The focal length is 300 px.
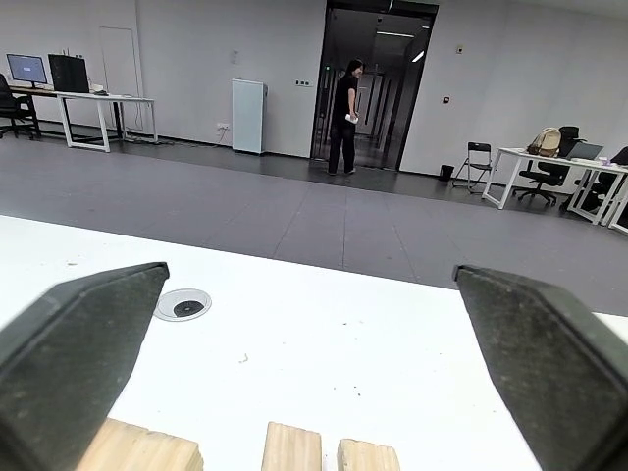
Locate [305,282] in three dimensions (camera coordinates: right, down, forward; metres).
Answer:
(-0.008, 0.039, 0.398)

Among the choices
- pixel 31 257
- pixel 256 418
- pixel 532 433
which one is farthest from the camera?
pixel 31 257

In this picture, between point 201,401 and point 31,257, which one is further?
point 31,257

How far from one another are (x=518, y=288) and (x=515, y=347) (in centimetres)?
1.4

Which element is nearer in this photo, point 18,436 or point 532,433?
point 18,436

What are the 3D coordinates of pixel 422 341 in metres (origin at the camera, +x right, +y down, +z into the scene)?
(0.118, 0.095, 0.319)

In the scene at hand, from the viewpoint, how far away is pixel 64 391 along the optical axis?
55mm

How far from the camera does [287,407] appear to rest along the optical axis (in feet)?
0.750

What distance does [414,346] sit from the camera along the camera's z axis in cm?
31.1

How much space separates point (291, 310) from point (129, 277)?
0.269 meters

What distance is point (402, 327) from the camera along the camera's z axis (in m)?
0.337

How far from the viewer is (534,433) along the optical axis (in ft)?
0.212

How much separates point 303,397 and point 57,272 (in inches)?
12.74

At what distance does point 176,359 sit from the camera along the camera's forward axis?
0.257 m

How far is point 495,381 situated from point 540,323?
25 mm

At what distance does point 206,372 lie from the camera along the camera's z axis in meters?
0.250

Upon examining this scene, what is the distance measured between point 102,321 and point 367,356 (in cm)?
25.8

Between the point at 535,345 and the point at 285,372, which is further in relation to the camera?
the point at 285,372

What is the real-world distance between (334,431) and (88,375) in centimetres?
19.4

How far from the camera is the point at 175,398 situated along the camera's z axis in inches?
8.82

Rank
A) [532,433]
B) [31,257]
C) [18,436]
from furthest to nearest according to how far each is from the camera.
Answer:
[31,257] > [532,433] > [18,436]

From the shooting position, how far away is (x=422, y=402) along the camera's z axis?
9.79 inches

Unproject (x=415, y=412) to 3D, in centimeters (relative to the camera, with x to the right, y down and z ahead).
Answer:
(8.3, 12.8, 24.0)
